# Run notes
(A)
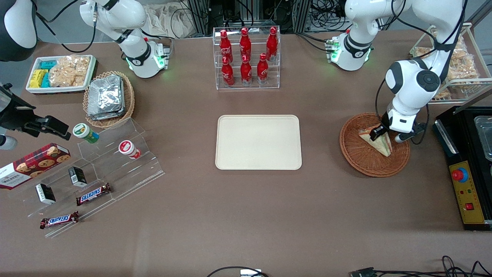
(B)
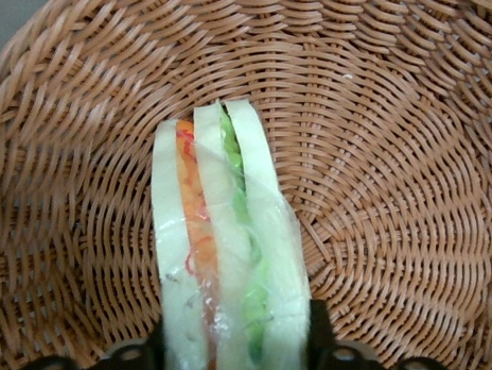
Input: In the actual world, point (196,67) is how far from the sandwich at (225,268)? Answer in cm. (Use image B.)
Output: I'd say 11 centimetres.
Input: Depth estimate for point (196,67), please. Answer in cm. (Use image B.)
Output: Roughly 21 centimetres from the viewpoint.
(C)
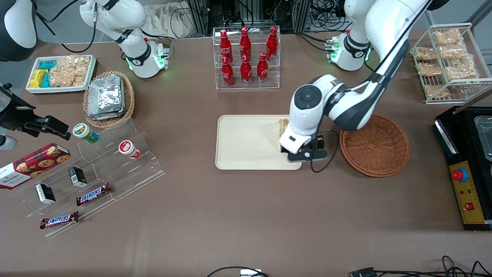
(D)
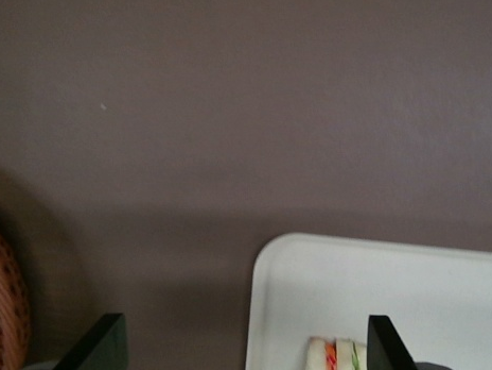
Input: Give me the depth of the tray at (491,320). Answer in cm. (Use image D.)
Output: That's 29 centimetres.
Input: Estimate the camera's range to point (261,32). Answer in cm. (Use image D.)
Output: That's 32 centimetres.
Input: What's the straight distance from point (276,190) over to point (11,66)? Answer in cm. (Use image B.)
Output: I'd say 12 centimetres.
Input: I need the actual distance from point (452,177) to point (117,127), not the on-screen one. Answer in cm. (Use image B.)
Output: Roughly 17 centimetres in a straight line.
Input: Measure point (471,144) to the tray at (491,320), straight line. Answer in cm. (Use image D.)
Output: That's roughly 13 centimetres.
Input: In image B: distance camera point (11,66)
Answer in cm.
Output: About 17 centimetres.
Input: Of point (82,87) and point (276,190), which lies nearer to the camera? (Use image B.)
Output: Point (276,190) is closest.
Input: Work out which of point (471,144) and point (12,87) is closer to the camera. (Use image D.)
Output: Point (471,144), I think.
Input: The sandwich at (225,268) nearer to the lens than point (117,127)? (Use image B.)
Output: Yes
